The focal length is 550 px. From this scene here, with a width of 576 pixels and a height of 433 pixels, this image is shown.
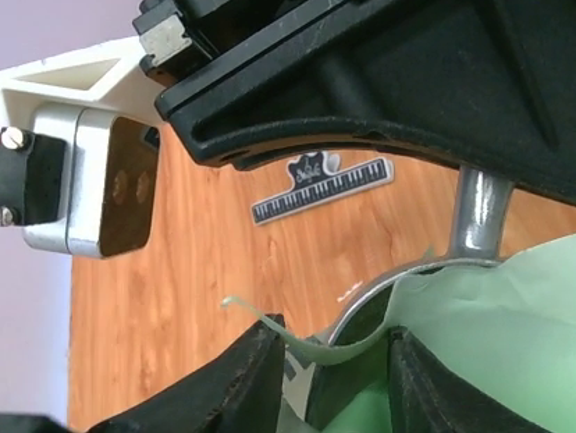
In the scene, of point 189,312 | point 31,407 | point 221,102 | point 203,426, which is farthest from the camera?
point 31,407

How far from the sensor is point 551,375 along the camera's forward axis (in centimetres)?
13.4

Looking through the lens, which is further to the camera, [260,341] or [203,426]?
[260,341]

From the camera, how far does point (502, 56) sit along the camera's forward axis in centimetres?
12.3

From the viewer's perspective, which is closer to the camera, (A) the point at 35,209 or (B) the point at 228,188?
(A) the point at 35,209

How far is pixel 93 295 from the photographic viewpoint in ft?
2.23

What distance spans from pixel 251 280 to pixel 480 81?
1.290 feet

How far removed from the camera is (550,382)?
134 millimetres

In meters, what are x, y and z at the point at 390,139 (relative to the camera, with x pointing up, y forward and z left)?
(0.017, 0.126, -0.024)

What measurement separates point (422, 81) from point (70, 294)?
689 millimetres

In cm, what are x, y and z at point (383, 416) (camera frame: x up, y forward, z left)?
(-5.4, 14.1, -2.6)

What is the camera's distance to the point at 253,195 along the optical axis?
0.54m

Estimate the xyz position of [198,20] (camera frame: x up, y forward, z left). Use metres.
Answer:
(0.040, 0.117, 0.018)

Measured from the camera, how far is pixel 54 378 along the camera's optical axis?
2.177 feet

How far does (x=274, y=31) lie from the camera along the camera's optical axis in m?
0.12

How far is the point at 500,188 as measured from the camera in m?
0.14

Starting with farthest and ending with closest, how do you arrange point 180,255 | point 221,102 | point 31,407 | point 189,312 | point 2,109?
point 31,407 > point 180,255 > point 189,312 > point 2,109 > point 221,102

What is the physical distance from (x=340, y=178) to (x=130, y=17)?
393mm

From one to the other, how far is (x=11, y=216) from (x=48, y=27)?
24.79 inches

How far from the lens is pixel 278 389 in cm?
14.1

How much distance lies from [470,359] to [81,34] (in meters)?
0.69

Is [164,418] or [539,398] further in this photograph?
[539,398]

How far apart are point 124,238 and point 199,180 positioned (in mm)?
445
